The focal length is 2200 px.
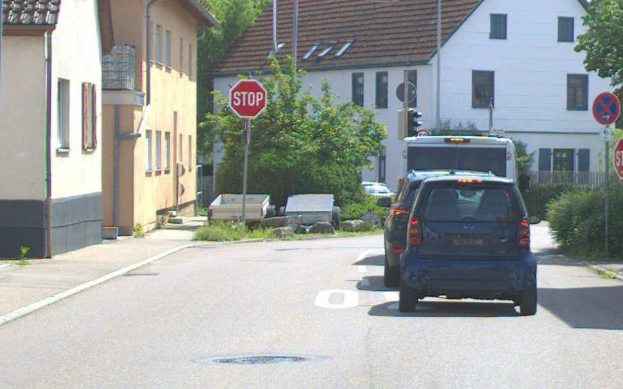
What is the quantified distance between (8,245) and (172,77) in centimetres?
2499

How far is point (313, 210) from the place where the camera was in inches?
2173

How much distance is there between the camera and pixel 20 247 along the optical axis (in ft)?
122

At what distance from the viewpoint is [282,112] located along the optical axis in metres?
51.4

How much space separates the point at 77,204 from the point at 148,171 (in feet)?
41.7

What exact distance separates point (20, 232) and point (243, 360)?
19904 millimetres

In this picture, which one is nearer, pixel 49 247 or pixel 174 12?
pixel 49 247

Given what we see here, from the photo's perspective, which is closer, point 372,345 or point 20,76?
point 372,345

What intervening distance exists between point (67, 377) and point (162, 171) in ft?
121

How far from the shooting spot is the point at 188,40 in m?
60.9

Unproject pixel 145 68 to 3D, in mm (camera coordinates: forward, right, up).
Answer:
(51440, -3873, 2903)

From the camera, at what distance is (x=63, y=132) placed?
37287 mm

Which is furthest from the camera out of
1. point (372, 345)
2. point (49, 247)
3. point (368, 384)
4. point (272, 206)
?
point (272, 206)

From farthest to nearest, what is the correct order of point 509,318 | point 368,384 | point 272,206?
point 272,206 > point 509,318 > point 368,384

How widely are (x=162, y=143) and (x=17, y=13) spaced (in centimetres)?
1617

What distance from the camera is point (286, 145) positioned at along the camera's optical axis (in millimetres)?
58759

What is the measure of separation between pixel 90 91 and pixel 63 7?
3525 mm

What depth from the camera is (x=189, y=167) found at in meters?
61.1

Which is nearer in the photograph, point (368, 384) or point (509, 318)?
point (368, 384)

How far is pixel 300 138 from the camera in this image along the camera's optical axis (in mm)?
58456

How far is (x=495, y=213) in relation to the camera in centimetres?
2416

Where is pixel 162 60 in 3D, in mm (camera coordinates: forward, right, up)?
(53195, -3596, 3215)

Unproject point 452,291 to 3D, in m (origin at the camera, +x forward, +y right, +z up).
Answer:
(24.36, 1.57, -1.07)
